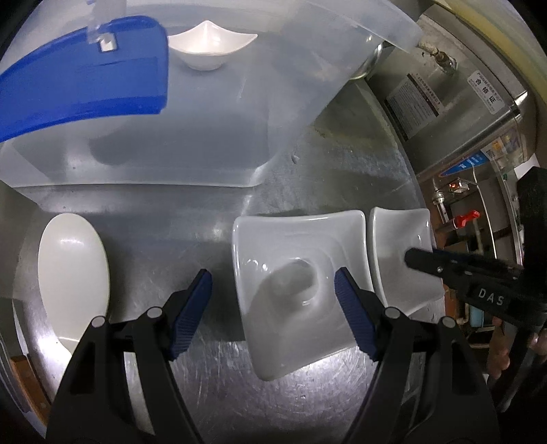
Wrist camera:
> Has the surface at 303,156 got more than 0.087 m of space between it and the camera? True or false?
true
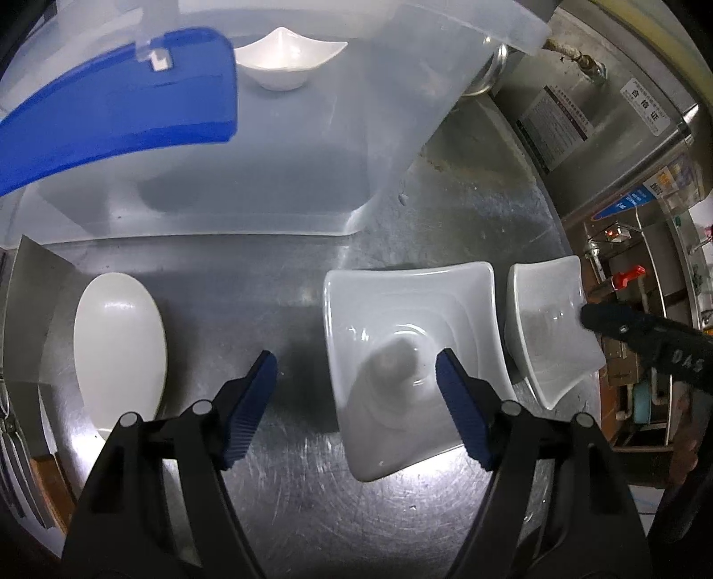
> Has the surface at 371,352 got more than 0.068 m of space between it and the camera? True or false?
true
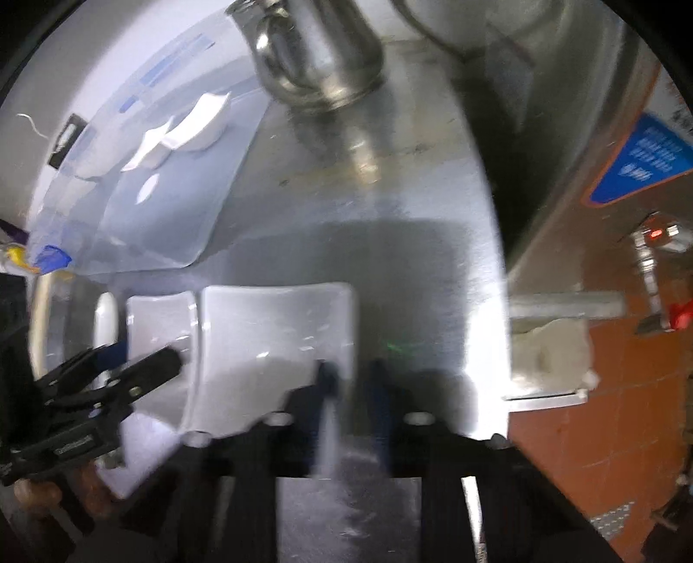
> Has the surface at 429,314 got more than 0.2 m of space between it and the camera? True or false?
false
